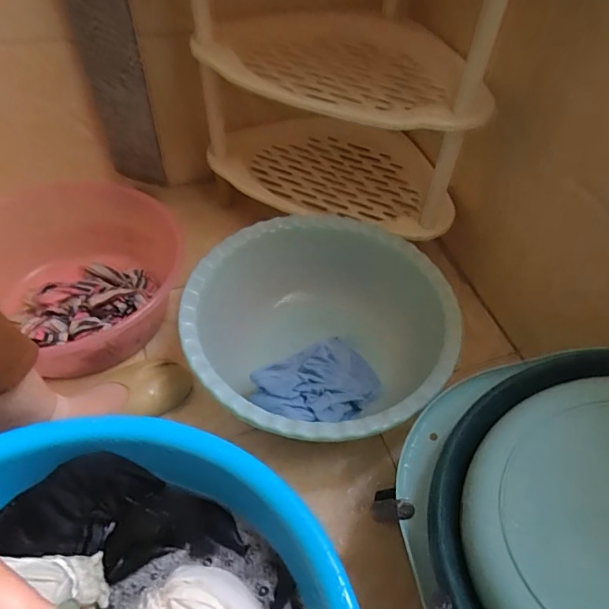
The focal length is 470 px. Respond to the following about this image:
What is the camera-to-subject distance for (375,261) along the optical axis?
745mm

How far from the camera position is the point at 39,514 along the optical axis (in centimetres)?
46.2

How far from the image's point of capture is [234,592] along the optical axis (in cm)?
43.2

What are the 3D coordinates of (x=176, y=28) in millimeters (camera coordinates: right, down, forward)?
(-202, -437, 774)

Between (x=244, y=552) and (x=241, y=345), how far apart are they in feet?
1.125

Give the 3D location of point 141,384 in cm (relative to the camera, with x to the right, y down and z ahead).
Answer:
(-22.6, 11.2, 65.9)

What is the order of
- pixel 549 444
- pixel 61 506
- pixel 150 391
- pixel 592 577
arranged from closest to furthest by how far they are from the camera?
pixel 592 577 → pixel 549 444 → pixel 61 506 → pixel 150 391

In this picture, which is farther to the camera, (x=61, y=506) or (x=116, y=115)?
(x=116, y=115)

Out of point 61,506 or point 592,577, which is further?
point 61,506

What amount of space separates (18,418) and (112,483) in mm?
133

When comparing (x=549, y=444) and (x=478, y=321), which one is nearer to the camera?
(x=549, y=444)

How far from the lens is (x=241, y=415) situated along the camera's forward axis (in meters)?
0.549

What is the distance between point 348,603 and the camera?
0.384 meters

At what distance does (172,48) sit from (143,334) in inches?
19.00

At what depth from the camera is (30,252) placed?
0.843 metres

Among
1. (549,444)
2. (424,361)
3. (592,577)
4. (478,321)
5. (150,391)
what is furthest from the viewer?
(478,321)

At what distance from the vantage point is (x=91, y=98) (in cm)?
82.6

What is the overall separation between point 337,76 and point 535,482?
0.667 metres

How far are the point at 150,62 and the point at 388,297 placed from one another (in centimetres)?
59.9

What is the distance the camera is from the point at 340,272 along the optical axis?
2.530 feet

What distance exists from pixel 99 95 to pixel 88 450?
0.614m

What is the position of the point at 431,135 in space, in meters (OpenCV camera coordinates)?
(0.252, -0.333, 0.933)

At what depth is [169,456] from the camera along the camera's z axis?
1.585ft
